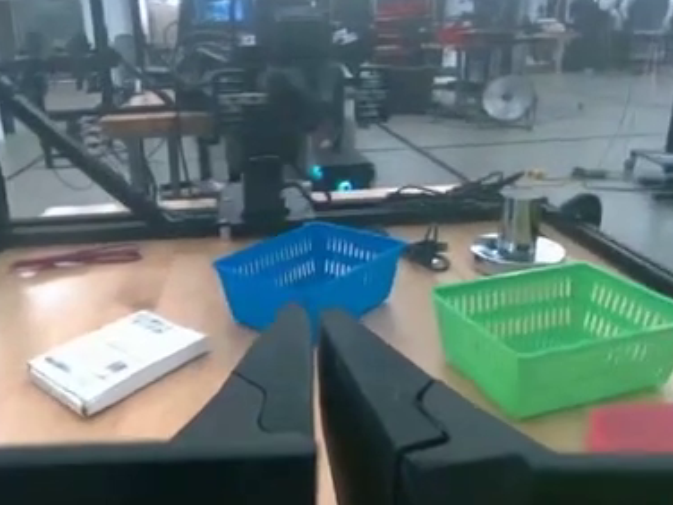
- the surface at (x=521, y=258) camera distance: 25 inches
- viewer distance to the surface at (x=319, y=56): 23 inches
- the surface at (x=278, y=419) vs the surface at (x=127, y=291) farther: the surface at (x=127, y=291)
- depth of the surface at (x=663, y=79): 160 inches
- distance from camera to the surface at (x=561, y=74): 172 inches
- the surface at (x=398, y=421) distance from the surface at (x=663, y=79): 185 inches
- the surface at (x=278, y=419) → the surface at (x=127, y=291) length: 23 inches
